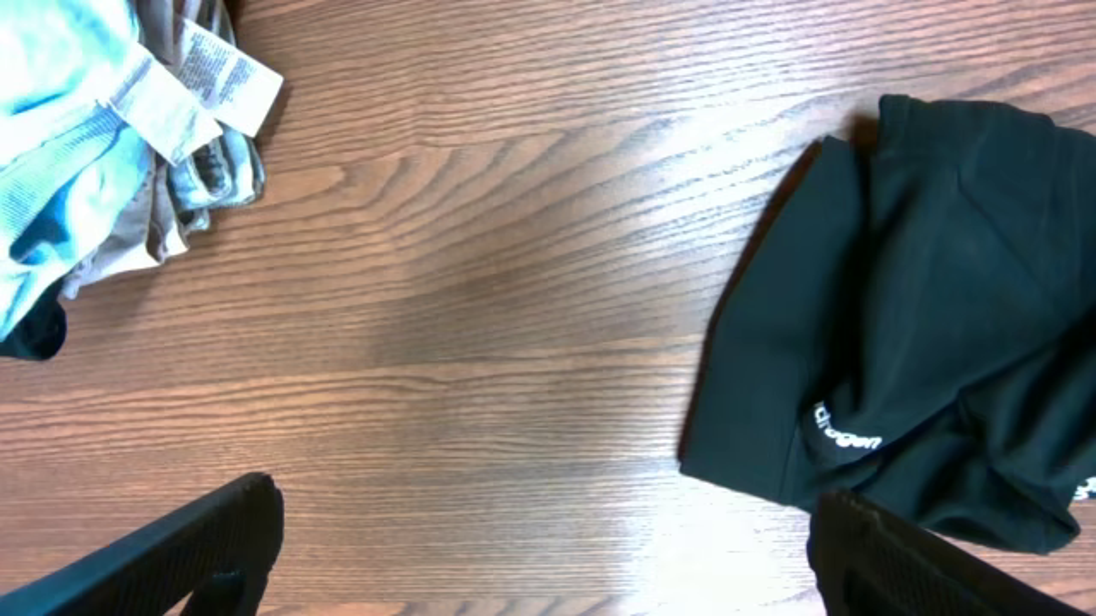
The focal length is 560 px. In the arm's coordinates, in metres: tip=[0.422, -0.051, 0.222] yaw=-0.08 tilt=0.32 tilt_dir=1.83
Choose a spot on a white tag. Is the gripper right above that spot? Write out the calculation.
White tag: at (233, 84)
Spot straight below the gripper: (592, 308)
Offset right in the image ~ -0.186 m
Offset up in the image ~ 0.118 m
Image right, in the arm's axes = (cos(yaw), sin(yaw)) = (cos(-0.08), sin(-0.08)) = (0.997, -0.080)
Image up, in the arm's axes = (-sin(yaw), cos(yaw)) = (0.080, 0.997)
Move = offset right * image right + offset up * image up = -0.186 * (0.997, -0.080) + 0.118 * (0.080, 0.997) = (-0.176, 0.133) m
Target = tip + move = (0.422, -0.051) + (-0.176, 0.133) = (0.246, 0.082) m
Length of the move = sqrt((-0.176)**2 + 0.133**2) = 0.221 m
Lined up (within 0.02 m)? 0.221 >= 0.02, so no
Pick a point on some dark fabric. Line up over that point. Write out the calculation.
Dark fabric: at (899, 375)
Spot straight below the gripper: (592, 308)
Offset right in the image ~ 0.149 m
Offset up in the image ~ -0.022 m
Image right, in the arm's axes = (cos(yaw), sin(yaw)) = (cos(-0.08), sin(-0.08)) = (0.997, -0.080)
Image up, in the arm's axes = (-sin(yaw), cos(yaw)) = (0.080, 0.997)
Move = offset right * image right + offset up * image up = 0.149 * (0.997, -0.080) + (-0.022) * (0.080, 0.997) = (0.147, -0.034) m
Target = tip + move = (0.422, -0.051) + (0.147, -0.034) = (0.569, -0.085) m
Length of the move = sqrt(0.147**2 + (-0.034)**2) = 0.151 m
Lined up before the move (within 0.02 m)? 0.151 >= 0.02, so no
